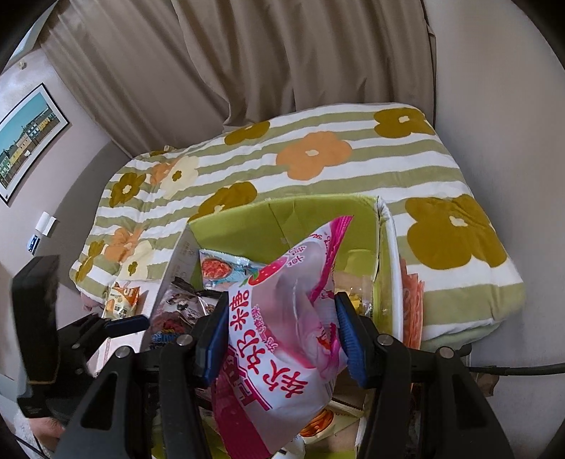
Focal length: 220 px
what is distance between the spot at <310, 265> and the box at <282, 219>

Around 6.3 inches.

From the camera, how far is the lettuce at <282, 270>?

Not in the image.

Give a pixel on a striped flowered blanket, and its distance along the optical axis in inches.

<318, 159>, 29.8 inches

